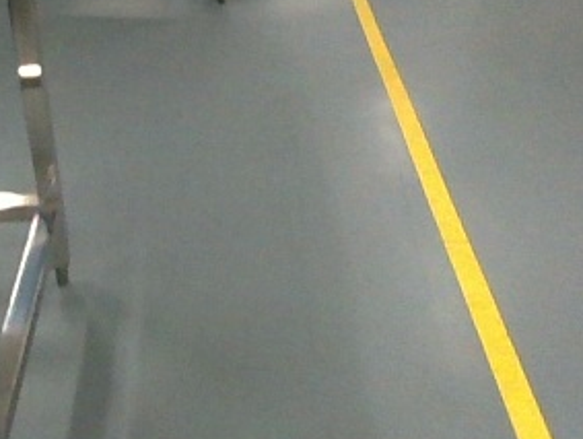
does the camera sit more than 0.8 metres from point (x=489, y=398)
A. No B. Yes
B. Yes
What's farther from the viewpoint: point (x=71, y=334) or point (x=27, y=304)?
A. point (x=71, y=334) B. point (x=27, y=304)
A. point (x=71, y=334)
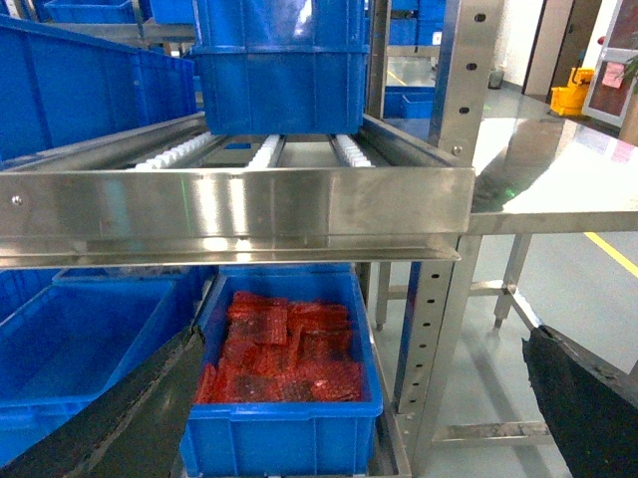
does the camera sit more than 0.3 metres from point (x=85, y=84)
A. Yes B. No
A. Yes
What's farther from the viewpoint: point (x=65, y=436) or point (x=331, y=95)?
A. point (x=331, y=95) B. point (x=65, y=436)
A. point (x=331, y=95)
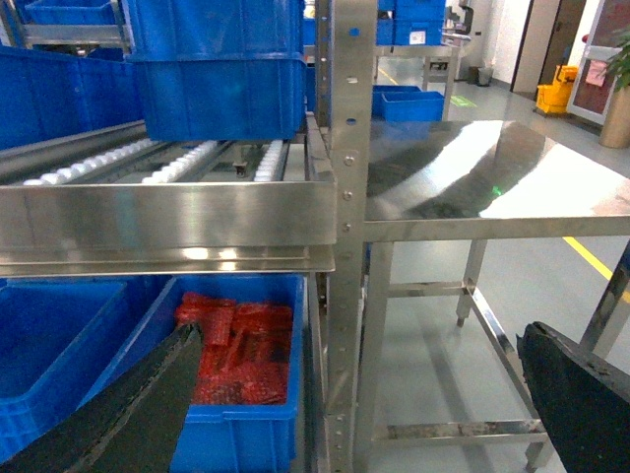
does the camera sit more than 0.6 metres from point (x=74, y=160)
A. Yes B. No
A. Yes
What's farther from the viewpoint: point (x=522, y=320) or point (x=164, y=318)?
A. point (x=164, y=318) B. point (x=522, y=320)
B. point (x=522, y=320)
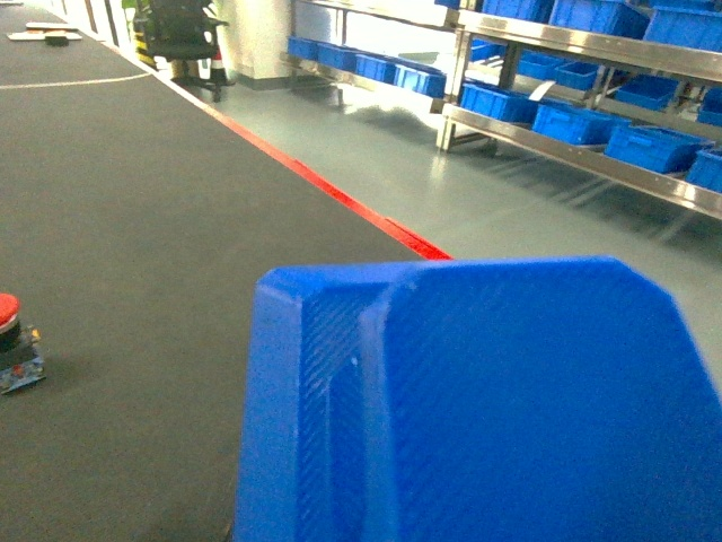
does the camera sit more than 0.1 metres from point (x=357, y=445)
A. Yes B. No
B. No
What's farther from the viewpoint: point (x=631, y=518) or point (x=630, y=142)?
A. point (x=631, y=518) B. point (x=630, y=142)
B. point (x=630, y=142)
